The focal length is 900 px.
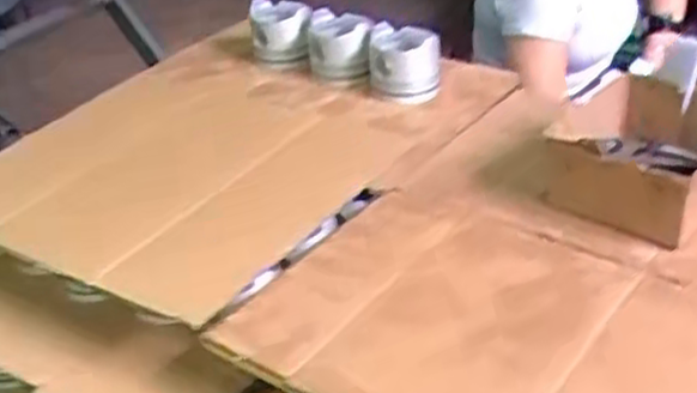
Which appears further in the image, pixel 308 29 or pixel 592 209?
pixel 308 29

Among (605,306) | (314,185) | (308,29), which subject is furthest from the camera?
(308,29)

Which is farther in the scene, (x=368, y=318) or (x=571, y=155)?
(x=571, y=155)

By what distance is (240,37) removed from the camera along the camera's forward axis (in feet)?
4.46

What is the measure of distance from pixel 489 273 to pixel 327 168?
310 millimetres

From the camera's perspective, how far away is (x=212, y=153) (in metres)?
1.27

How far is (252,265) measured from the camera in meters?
1.10

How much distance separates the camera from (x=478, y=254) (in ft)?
2.95

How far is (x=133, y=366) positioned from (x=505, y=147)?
1.568 feet

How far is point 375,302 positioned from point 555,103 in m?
0.51

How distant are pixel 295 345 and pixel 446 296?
15.1 centimetres

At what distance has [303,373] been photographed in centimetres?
78.7

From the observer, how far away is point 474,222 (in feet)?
3.09

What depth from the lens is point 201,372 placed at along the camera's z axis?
93.7 centimetres

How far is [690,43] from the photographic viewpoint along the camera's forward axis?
0.96m

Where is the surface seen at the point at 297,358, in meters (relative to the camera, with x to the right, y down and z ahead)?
(-0.045, 0.145, 0.803)

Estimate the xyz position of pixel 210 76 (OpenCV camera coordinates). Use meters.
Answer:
(-0.198, -0.172, 1.284)

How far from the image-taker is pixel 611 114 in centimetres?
97.2

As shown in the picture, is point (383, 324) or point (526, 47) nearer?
point (383, 324)

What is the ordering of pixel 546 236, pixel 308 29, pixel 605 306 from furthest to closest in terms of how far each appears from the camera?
pixel 308 29 > pixel 546 236 > pixel 605 306

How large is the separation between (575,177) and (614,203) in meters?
0.05

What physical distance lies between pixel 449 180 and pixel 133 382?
1.327 ft

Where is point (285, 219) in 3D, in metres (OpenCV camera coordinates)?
(-0.077, 0.029, 1.100)
